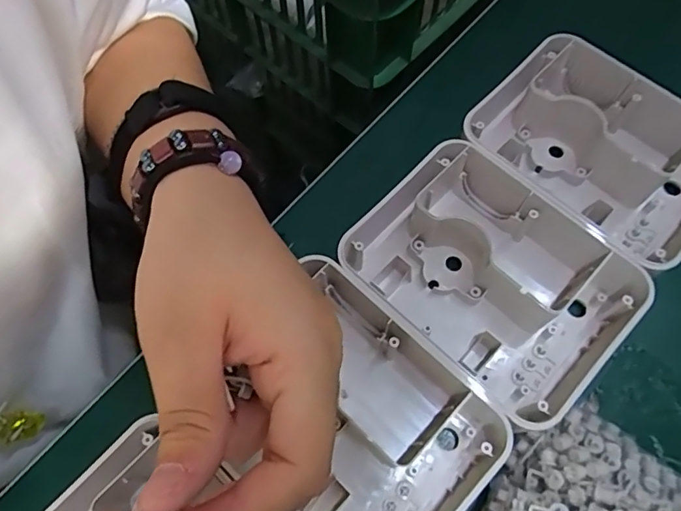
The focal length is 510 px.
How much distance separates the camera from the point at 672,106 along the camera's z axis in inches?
11.02

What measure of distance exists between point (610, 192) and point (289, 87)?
281mm

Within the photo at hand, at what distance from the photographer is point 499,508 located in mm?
225

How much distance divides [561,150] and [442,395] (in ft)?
0.54

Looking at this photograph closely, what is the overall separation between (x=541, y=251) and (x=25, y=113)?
0.25 m

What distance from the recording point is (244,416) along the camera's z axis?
16.8 cm

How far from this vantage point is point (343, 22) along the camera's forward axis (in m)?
0.34

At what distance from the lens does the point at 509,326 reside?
27.1 cm

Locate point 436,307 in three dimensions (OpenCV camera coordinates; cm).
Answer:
(5.2, 2.8, 28.1)

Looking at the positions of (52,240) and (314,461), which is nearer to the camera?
(314,461)

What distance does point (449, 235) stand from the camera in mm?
287

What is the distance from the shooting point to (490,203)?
288 mm

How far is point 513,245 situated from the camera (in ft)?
0.96

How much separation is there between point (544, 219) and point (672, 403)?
0.11m

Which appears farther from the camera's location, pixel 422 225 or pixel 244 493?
pixel 422 225

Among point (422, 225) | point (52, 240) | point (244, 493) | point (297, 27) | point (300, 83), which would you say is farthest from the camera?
point (300, 83)

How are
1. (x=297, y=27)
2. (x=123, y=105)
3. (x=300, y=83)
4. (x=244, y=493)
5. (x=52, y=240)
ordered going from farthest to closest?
(x=300, y=83), (x=297, y=27), (x=123, y=105), (x=52, y=240), (x=244, y=493)

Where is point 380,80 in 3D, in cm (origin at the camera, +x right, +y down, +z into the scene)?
(2.9, -12.6, 36.7)

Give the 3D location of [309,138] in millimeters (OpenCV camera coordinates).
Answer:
(-29, -109, 475)

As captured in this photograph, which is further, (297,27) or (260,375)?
(297,27)

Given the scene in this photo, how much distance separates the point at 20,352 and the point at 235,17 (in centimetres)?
33.9

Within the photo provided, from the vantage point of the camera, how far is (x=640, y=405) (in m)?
0.26

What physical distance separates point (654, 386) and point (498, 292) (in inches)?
3.57
